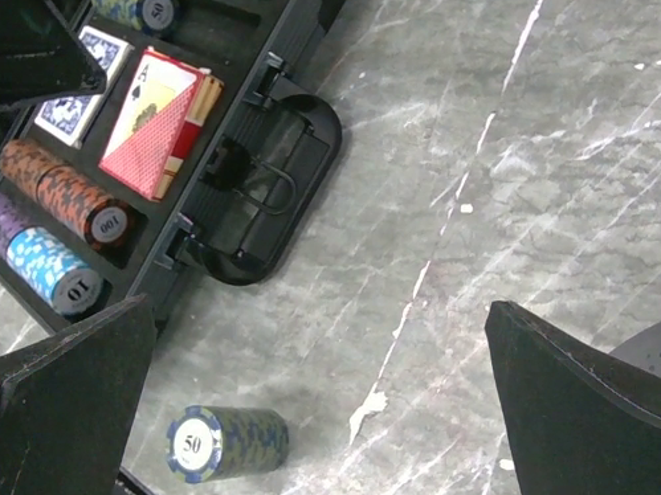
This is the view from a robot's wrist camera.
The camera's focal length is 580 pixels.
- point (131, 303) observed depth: 14 cm
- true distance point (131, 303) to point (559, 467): 10 cm
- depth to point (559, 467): 10 cm
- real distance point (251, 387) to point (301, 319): 6 cm
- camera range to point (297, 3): 38 cm
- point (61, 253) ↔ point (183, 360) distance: 12 cm
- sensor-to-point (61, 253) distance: 41 cm
